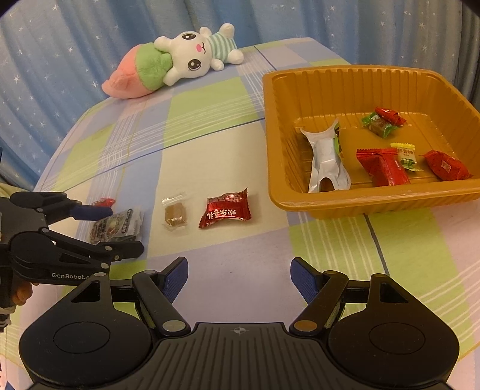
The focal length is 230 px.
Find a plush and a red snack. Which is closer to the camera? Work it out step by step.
Plush: pixel (152, 65), depth ≈ 39.1 cm
Red snack: pixel (232, 205), depth ≈ 20.8 cm
Comparison: 20.8 < 39.1
Closer: red snack
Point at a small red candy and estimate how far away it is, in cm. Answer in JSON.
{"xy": [390, 115], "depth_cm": 21.3}
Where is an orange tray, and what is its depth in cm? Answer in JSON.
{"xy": [307, 98], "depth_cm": 25.6}
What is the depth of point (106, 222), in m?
0.228
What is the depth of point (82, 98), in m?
0.620
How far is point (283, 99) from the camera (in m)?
0.250
